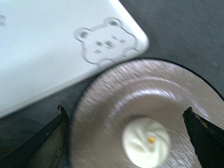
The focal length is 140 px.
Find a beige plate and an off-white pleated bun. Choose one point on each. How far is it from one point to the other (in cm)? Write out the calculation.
Beige plate: at (112, 101), depth ≈ 19.5 cm
Off-white pleated bun: at (146, 141), depth ≈ 17.8 cm
Difference in the image plane ≈ 6.6 cm
Depth difference = 19.5 - 17.8 = 1.7 cm
Total distance = √(difference in the image plane² + depth difference²) = √(6.6² + 1.7²) = 6.8 cm
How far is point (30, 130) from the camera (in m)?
0.198
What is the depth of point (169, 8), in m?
0.317
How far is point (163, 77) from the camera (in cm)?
20.2
